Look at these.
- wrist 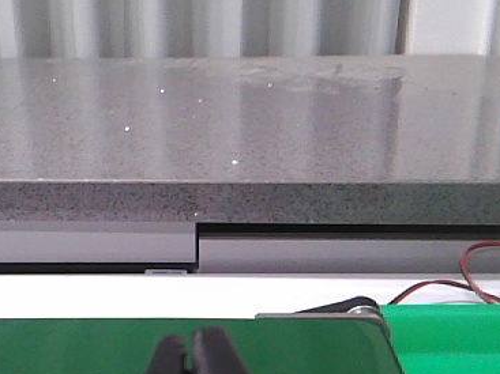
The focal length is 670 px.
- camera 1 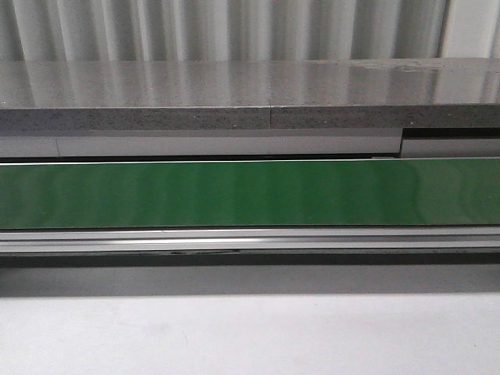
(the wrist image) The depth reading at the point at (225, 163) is 596 mm.
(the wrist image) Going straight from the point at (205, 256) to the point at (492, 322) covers 236 mm.
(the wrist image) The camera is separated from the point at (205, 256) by 597 mm.
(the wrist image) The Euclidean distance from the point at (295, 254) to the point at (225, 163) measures 103 mm.
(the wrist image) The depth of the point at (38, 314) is 528 mm.
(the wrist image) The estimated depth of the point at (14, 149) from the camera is 624 mm.
